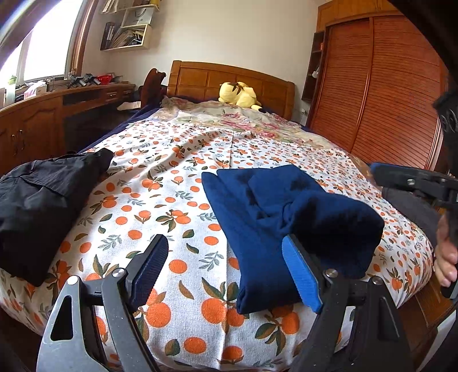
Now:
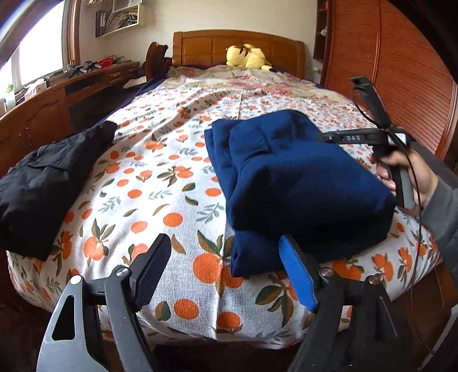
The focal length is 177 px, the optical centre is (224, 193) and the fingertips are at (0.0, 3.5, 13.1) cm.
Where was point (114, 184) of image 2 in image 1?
[112, 220]
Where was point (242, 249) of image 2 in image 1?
[248, 289]
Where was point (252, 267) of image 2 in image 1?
[255, 305]
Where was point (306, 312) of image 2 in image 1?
[296, 342]
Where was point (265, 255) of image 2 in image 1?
[265, 293]
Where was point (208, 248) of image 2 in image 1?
[213, 294]
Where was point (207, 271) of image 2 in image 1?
[214, 314]
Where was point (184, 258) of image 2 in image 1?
[192, 302]
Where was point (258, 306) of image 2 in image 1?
[257, 339]
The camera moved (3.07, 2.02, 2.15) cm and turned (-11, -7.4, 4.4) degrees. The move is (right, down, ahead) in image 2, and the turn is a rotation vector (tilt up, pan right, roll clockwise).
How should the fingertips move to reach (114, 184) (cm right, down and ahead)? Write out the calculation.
Match in image 1: (112, 220)
Lens distortion: significant, but it mostly cancels in the depth
With the camera's turn undone = (112, 220) rotated by (11, 7.4, -4.4) degrees = (144, 192)
Shift in x = 144 − 114 = 30 px
Pixels from centre = 144 − 224 = -80 px
Depth = (focal length × move right − pixels from centre × move ahead) / shift = (177 × 3.07 − (-80) × 2.15) / 30 = (543.39 − (-172)) / 30 = 715.39 / 30 = 23.8 cm
Right of the camera ≈ -17.2 cm
Down from the camera ≈ -1.5 cm
From the fingertips = (right, down, depth) − fingertips = (-17.2, -1.5, 23.8) − (0.0, 3.5, 13.1) = (-17.2, -5.0, 10.7) cm
If I closed now, would that point be between the fingertips? no
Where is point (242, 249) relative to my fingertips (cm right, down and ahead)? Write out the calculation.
Match in image 1: (248, 289)
Lens distortion: too large to triangulate
Depth by eye ≈ 13.3 cm
Right of the camera ≈ 1.4 cm
Down from the camera ≈ 4.4 cm
From the fingertips = (right, down, depth) − fingertips = (1.4, 4.4, 13.3) − (0.0, 3.5, 13.1) = (1.4, 0.9, 0.2) cm
If I closed now, would that point be between the fingertips? yes
